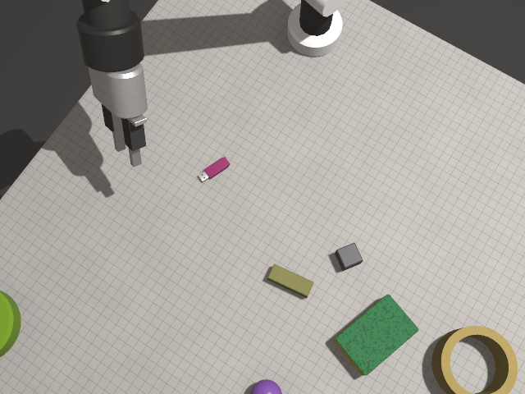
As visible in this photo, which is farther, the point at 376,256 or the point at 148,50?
the point at 148,50

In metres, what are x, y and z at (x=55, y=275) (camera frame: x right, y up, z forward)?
(-0.299, -0.113, 0.884)

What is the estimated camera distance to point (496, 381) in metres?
0.82

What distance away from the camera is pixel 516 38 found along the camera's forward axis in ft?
6.03

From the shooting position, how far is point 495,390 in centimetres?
79.7

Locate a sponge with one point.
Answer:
[376, 335]

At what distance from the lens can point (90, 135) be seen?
944 mm

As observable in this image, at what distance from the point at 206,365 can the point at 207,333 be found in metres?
0.04

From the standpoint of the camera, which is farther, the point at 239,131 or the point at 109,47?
the point at 239,131

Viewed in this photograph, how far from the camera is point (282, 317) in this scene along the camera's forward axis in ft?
2.84

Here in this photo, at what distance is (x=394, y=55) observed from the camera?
3.210ft

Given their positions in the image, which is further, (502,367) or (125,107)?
(502,367)

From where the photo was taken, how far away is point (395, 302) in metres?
0.84

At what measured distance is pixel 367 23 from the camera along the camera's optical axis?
3.264 ft

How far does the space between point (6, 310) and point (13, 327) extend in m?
0.03

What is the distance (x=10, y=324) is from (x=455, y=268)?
0.63m

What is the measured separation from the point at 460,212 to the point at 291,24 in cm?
38.6

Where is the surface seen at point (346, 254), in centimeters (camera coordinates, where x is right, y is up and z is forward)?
(11.8, -8.1, 86.0)

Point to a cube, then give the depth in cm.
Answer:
(349, 256), 86.0 cm
